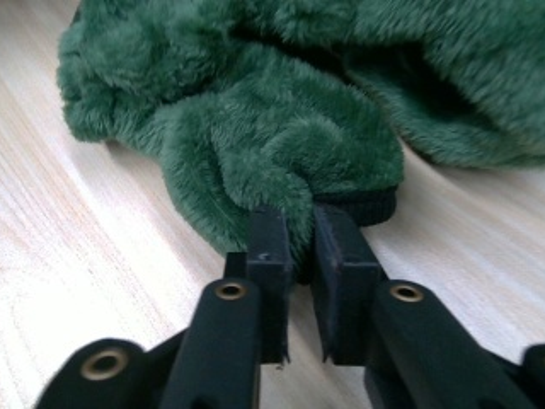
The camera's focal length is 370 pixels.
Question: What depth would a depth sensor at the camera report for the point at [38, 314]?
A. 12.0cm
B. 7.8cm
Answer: A. 12.0cm

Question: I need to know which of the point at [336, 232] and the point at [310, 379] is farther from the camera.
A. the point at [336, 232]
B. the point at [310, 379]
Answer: B. the point at [310, 379]

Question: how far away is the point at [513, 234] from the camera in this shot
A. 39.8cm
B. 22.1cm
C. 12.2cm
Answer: C. 12.2cm

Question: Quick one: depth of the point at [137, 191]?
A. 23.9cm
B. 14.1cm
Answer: B. 14.1cm

